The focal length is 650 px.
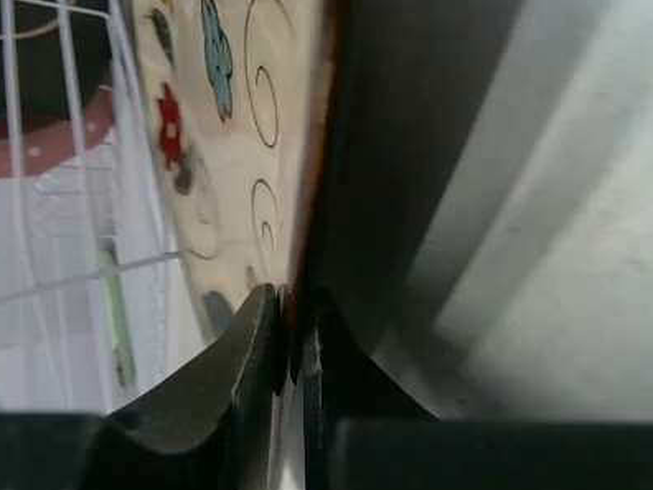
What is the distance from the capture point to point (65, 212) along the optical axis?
31.16 inches

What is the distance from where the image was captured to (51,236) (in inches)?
31.84

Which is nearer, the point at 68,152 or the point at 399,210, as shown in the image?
the point at 399,210

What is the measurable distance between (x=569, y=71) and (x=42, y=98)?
373 mm

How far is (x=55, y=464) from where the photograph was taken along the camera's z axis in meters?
0.033

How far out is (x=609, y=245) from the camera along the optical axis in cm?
8.1

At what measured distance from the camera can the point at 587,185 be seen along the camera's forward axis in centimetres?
8.3

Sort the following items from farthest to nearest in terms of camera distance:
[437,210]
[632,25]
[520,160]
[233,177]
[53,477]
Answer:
1. [233,177]
2. [437,210]
3. [520,160]
4. [632,25]
5. [53,477]

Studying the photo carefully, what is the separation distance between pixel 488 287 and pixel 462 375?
2.0cm

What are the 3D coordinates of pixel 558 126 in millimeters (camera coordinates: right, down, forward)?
(31, -16, 86)

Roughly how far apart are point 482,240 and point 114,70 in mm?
390

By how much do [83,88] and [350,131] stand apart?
31.6cm

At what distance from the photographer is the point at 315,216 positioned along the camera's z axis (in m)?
0.132

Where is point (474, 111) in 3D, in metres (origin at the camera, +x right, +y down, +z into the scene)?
(0.024, -0.021, 0.103)

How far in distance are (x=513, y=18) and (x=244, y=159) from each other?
0.350 ft

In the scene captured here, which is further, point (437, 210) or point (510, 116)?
point (437, 210)

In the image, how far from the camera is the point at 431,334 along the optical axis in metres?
0.126

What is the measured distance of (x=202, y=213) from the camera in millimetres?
255

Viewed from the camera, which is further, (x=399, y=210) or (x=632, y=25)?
(x=399, y=210)

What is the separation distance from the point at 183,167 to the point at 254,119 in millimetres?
114

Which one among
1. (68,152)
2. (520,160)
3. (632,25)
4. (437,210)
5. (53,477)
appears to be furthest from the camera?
(68,152)

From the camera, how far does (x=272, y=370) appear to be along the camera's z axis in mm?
96

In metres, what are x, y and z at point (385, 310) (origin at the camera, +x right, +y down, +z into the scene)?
(0.013, 0.015, 0.144)
